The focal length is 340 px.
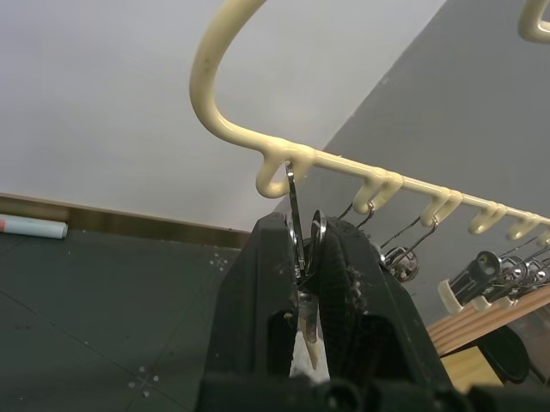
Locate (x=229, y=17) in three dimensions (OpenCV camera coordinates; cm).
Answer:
(-1.1, -4.6, 8.2)

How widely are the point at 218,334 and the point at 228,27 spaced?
0.236 feet

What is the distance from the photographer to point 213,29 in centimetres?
8.4

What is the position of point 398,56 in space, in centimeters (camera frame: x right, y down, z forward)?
(34.8, -42.0, 94.1)

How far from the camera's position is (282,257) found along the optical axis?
72 millimetres

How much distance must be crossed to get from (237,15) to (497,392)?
94mm

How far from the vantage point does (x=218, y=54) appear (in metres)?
0.096

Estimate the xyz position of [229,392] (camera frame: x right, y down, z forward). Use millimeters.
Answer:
(-7, 29, 51)

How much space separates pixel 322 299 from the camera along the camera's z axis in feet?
0.268

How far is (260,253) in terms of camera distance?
7.3cm

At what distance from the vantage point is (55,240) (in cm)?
95.2

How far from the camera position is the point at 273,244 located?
76mm

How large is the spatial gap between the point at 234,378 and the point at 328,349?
1.01 inches

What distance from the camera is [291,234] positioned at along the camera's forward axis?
83mm

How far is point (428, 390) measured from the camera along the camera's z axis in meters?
0.055
